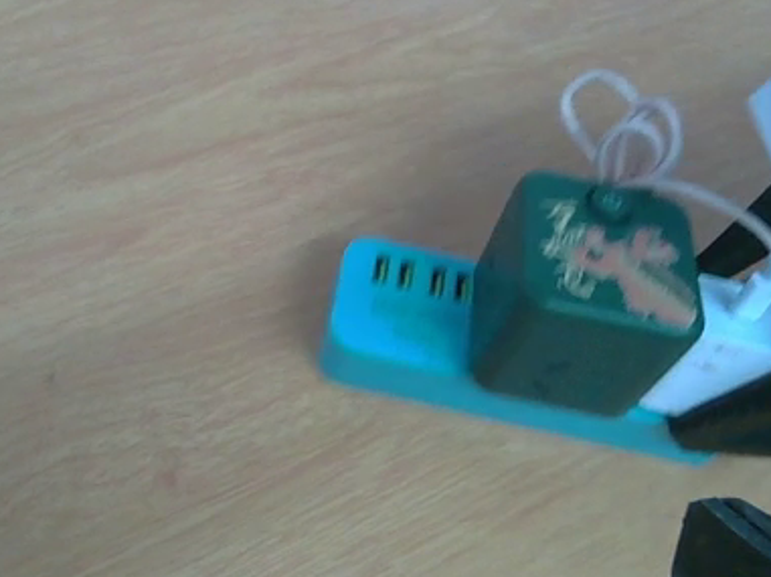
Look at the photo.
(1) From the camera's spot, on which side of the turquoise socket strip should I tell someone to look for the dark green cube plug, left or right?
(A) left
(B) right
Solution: B
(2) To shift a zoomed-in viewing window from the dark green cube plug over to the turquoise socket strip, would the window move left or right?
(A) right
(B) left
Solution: B
